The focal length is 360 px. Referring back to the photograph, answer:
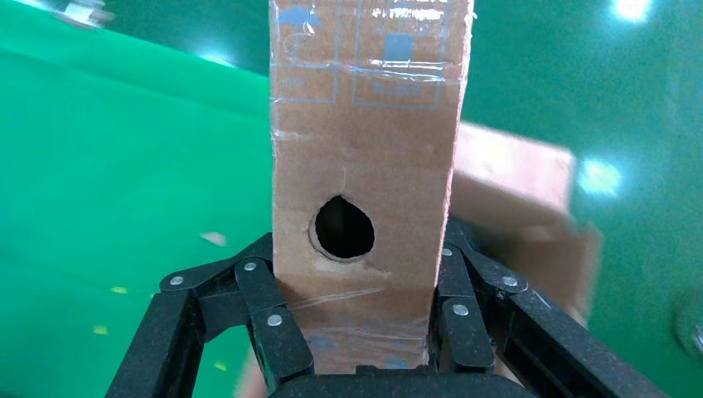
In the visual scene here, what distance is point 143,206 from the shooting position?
543 millimetres

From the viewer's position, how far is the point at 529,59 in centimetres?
60.9

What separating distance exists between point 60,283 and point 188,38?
45.1 cm

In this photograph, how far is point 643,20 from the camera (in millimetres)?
606

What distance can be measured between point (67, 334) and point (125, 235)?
17.1cm

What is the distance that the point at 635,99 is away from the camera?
60.0 cm

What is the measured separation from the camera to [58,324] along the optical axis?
0.540 meters

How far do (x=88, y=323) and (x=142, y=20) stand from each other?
517 mm

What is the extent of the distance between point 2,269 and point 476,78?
0.811m

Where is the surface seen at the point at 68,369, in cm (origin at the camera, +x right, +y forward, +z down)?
(-42.2, 52.9, 24.6)

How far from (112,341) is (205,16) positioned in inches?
21.75

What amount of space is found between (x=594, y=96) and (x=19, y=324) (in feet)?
3.222

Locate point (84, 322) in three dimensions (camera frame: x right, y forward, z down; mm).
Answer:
(-405, 539, 180)

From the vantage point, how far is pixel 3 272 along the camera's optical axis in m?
0.551

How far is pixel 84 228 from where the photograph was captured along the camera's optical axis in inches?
21.51

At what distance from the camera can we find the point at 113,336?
53.4cm

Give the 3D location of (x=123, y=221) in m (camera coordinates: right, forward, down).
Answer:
(-0.349, 0.544, 0.028)

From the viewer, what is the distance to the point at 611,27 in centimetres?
60.7
